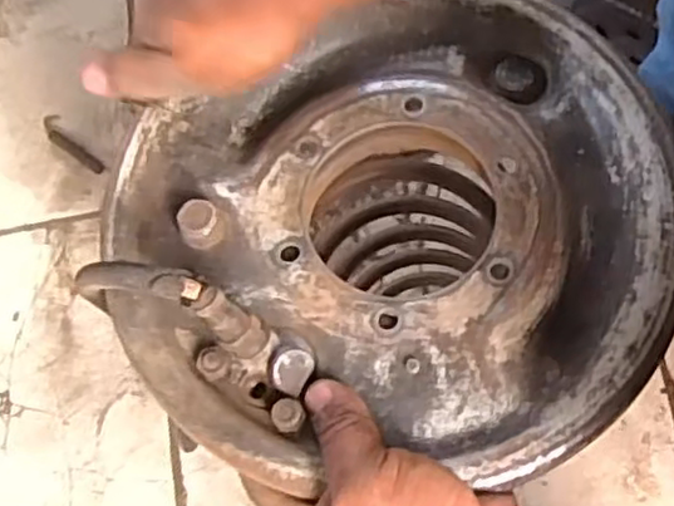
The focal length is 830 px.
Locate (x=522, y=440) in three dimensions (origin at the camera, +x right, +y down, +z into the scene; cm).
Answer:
(7.9, 8.0, 34.5)

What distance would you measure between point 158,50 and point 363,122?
0.101 meters

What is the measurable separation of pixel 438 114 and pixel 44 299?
473 millimetres

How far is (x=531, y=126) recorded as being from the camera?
0.419 meters

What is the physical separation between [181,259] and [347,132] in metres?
0.101

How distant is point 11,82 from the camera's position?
0.823m

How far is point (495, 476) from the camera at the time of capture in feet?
1.122

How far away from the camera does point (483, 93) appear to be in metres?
0.423

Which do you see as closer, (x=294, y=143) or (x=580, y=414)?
(x=580, y=414)

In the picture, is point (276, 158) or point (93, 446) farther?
point (93, 446)

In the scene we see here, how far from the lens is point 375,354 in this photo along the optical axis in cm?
37.6

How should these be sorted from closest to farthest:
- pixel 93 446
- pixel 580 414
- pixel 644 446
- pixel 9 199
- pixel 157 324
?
1. pixel 580 414
2. pixel 157 324
3. pixel 644 446
4. pixel 93 446
5. pixel 9 199

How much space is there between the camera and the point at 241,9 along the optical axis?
389 millimetres

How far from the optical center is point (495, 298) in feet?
1.246

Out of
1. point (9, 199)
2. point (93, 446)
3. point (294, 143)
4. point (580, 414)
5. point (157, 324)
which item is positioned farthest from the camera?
point (9, 199)

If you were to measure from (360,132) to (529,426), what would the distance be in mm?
168

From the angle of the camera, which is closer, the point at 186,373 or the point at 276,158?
the point at 186,373

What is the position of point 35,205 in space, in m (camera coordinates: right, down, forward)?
(-0.261, -0.041, 0.783)

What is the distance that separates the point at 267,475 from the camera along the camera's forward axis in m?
0.355

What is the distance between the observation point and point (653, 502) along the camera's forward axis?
0.621m

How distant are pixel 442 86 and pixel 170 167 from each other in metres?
0.142

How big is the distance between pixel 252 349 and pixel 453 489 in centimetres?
10.7

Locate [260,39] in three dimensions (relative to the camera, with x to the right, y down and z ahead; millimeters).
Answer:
(-34, -98, 394)
